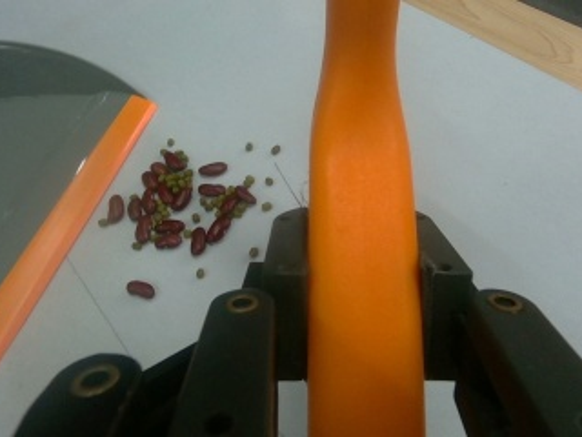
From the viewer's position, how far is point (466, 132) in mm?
234

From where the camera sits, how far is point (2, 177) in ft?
0.797

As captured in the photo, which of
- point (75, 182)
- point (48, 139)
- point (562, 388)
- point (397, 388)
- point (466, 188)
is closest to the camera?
point (562, 388)

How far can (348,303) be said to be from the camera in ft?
0.257

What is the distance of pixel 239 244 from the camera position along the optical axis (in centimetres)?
20.6

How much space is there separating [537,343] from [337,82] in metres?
0.069

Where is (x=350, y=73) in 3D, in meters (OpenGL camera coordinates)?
(0.014, 0.035, -0.095)

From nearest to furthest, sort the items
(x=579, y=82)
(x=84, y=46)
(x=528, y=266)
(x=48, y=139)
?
(x=528, y=266), (x=48, y=139), (x=579, y=82), (x=84, y=46)

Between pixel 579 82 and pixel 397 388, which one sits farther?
pixel 579 82

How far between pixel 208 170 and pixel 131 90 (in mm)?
86

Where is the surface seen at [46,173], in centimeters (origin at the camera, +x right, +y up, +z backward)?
(-14.5, 2.6, -24.2)

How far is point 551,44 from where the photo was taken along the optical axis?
0.303 meters

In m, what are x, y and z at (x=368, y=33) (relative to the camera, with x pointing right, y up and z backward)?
(0.019, 0.045, -0.094)

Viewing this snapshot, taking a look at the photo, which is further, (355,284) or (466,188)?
(466,188)

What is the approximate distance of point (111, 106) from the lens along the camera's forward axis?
0.263m

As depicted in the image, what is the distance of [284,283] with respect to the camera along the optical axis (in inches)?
3.06

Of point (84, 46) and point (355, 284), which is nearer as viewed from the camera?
point (355, 284)

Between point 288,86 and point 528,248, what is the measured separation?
0.176m

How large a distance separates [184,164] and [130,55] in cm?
12.1

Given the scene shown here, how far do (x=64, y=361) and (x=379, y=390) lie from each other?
16.4cm

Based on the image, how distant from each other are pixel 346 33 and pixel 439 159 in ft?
0.489

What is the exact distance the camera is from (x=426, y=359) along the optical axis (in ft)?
0.256

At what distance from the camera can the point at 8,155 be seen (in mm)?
252
